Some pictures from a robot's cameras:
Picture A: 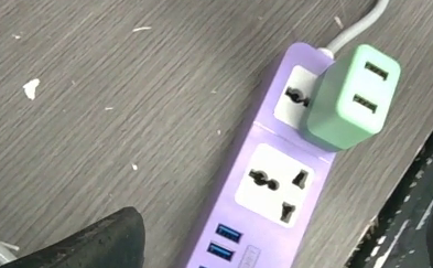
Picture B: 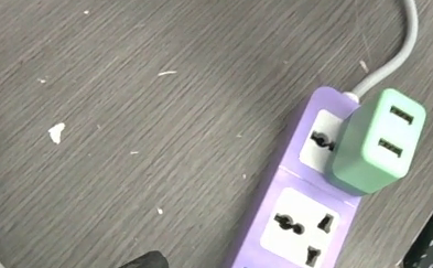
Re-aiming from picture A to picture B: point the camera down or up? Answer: Up.
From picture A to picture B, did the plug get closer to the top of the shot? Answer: No.
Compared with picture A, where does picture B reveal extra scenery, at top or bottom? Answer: Top.
